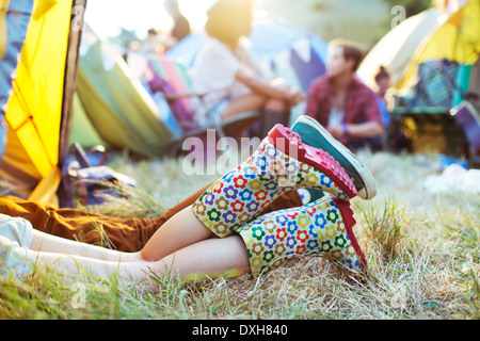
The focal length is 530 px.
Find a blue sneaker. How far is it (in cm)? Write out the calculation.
Pixel: (337, 152)
Endpoints: (299, 117), (376, 192)
Span in the image = √((376 − 299)² + (192 − 117)²) = 107 px
True span ≈ 22.7 cm
Distance = focal length × true span / span in the image = 530 × 22.7 / 107 = 112.4 cm
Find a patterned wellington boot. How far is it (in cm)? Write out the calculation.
Pixel: (269, 180)
Endpoints: (194, 212), (331, 157)
Span in the image = √((331 − 194)² + (212 − 157)²) = 148 px
True span ≈ 29.7 cm
Distance = focal length × true span / span in the image = 530 × 29.7 / 148 = 106.4 cm
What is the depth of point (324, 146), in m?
1.114
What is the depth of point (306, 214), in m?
1.067
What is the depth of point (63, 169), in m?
1.488
